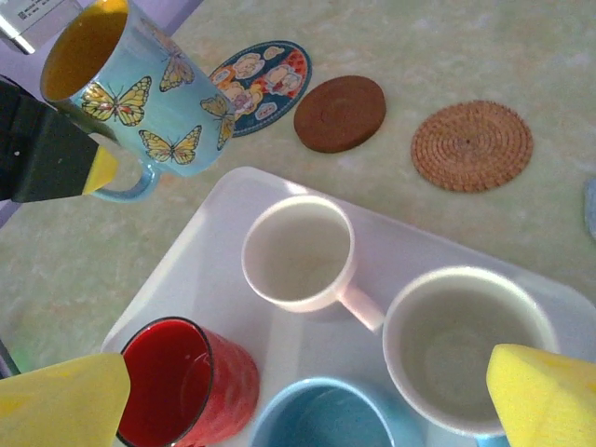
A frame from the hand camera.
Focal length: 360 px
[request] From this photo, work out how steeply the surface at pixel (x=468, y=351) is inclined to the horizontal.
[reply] 5 deg
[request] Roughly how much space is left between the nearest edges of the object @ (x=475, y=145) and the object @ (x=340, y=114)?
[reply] 4.2 centimetres
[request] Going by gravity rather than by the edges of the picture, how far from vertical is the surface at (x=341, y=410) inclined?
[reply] 89 deg
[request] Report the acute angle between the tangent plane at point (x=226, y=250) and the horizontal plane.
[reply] 1 deg
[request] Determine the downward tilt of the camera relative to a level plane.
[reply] 55 deg
